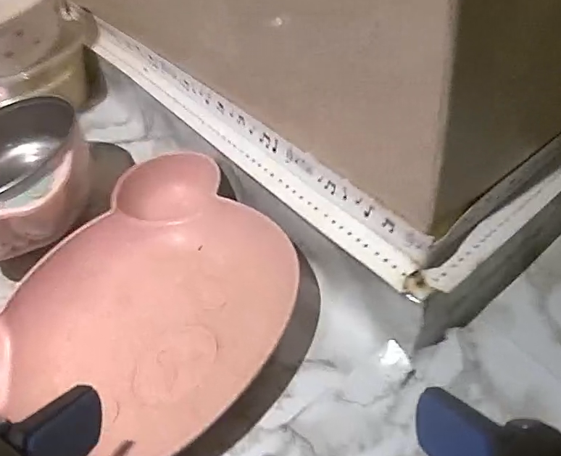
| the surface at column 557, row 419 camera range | 0.247 m |
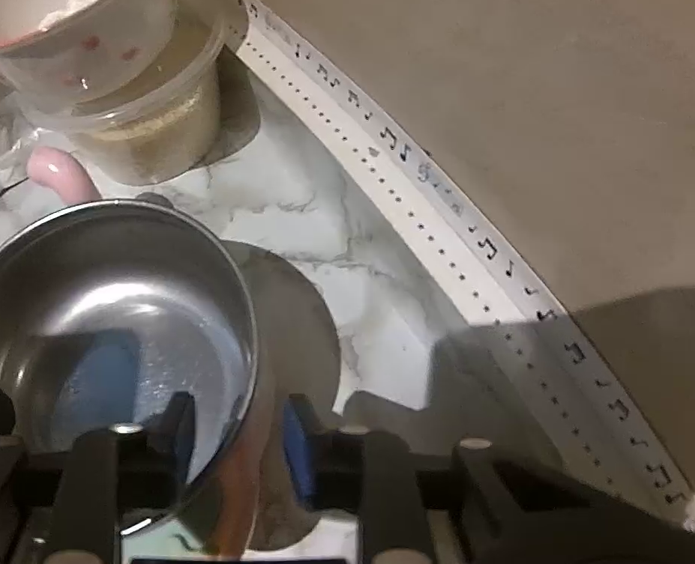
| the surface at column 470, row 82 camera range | 0.146 m |
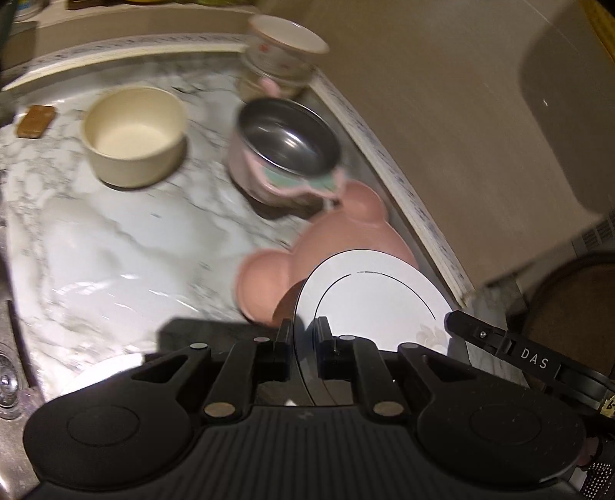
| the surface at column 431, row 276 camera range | 0.352 m |
